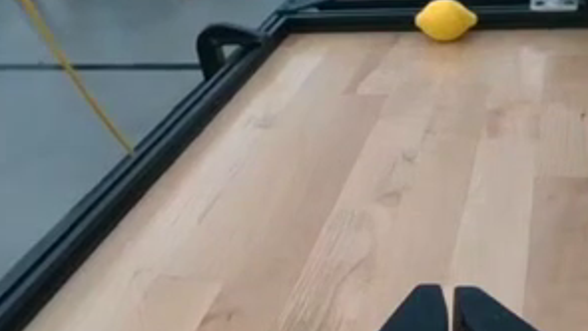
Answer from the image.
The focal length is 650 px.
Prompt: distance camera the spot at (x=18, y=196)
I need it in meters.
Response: 2.551 meters from the camera.

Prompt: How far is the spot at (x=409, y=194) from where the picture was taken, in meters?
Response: Approximately 0.475 meters.

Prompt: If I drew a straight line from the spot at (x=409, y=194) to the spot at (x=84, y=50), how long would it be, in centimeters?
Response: About 363.4 centimeters apart.

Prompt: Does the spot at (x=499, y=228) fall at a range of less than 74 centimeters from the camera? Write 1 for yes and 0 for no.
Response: 1

